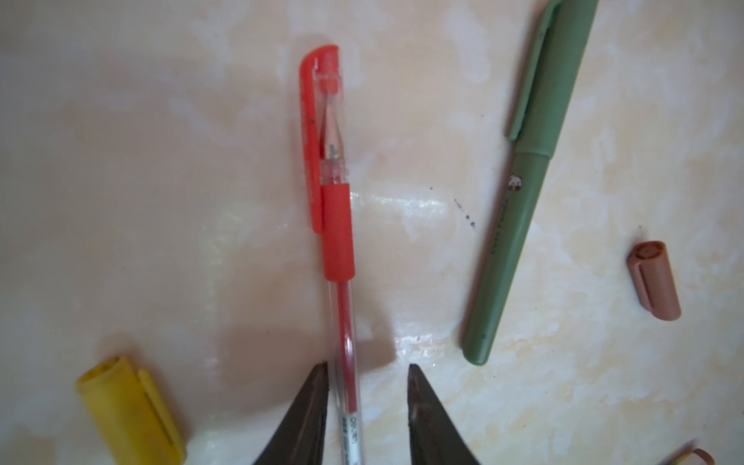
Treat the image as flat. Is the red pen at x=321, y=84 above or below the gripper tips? Above
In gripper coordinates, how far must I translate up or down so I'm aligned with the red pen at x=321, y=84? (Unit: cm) 8.9 cm up
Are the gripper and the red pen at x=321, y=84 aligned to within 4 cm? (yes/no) No
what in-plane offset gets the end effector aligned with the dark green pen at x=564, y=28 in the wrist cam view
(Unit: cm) 7.0 cm right and 10.6 cm up
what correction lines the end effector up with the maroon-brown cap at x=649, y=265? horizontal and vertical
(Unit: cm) 13.6 cm right and 1.6 cm up
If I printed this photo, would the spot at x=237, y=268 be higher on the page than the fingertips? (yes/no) Yes
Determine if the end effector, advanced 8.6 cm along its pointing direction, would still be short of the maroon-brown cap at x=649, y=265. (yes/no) No
